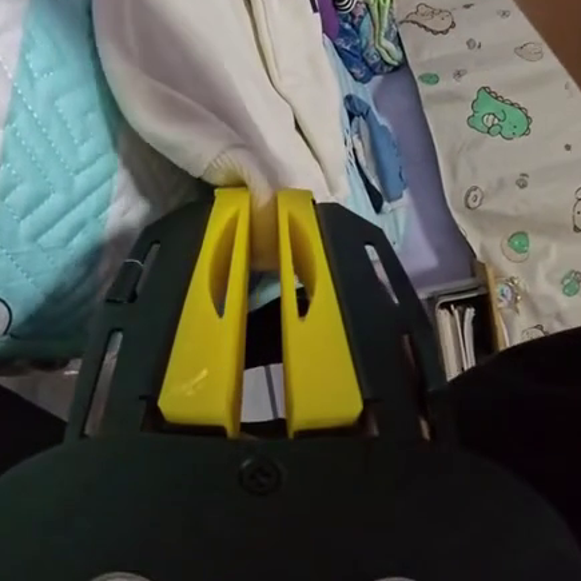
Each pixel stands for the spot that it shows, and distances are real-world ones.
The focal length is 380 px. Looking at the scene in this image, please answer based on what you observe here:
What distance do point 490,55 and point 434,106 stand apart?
1.160 ft

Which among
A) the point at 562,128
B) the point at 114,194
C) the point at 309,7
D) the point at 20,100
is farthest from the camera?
the point at 562,128

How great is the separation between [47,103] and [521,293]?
159.5 centimetres

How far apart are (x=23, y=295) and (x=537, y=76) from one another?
1.775 metres

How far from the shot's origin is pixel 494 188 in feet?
4.446

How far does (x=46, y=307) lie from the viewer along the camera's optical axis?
0.521 ft

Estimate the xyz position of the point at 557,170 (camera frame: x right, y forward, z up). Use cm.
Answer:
(109.6, 125.6, 41.4)

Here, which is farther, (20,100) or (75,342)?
(75,342)

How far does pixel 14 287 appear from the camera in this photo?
0.449 feet

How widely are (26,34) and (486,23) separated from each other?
1.800m

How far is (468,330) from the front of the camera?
1.183 metres

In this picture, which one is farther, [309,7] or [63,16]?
[309,7]

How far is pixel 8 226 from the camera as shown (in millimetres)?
126

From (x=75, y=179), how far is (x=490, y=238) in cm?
156.8

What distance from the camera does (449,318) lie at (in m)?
1.196

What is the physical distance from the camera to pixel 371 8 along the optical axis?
1001 mm

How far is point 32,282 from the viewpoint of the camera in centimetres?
14.6

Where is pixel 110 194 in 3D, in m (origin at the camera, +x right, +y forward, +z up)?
(-0.094, 0.176, 0.046)

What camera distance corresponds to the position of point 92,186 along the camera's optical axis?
0.539 ft

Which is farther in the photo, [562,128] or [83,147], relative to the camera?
[562,128]

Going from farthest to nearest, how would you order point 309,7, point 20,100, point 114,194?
point 309,7, point 114,194, point 20,100

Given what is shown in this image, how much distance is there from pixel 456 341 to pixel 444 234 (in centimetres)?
53.4

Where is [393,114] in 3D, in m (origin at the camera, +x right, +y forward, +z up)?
(0.468, 1.496, 0.755)
